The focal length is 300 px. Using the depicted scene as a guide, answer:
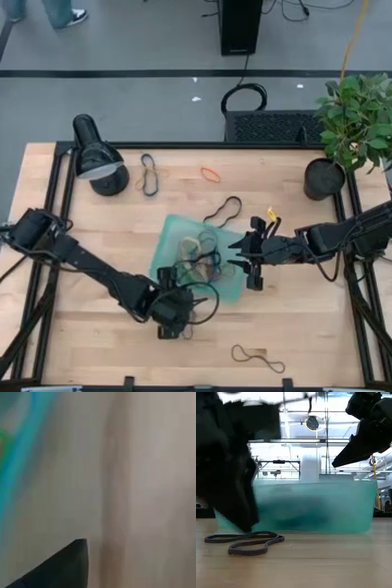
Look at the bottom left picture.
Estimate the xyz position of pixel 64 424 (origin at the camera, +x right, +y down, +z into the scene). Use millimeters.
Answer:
(-13, -25, 119)

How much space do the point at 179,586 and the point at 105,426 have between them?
0.212 ft

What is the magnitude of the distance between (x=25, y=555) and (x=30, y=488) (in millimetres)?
26

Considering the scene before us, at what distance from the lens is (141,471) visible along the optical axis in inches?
4.34

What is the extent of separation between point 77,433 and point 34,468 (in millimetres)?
22

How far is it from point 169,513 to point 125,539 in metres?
0.02

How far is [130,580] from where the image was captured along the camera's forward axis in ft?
0.35

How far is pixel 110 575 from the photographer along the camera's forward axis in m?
0.11

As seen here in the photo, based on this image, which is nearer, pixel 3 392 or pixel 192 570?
pixel 192 570

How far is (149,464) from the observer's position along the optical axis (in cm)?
11.0

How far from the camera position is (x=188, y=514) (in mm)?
105

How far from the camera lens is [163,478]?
0.11m

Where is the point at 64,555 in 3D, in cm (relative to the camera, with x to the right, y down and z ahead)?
(-1.0, 1.9, 9.1)

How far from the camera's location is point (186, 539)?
0.343ft

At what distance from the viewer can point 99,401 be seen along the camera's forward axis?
0.12m

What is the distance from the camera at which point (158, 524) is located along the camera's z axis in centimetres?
10.7

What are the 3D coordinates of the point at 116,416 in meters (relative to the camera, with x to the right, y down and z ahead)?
(0.007, -0.028, 0.114)

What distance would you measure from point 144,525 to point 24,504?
48 mm
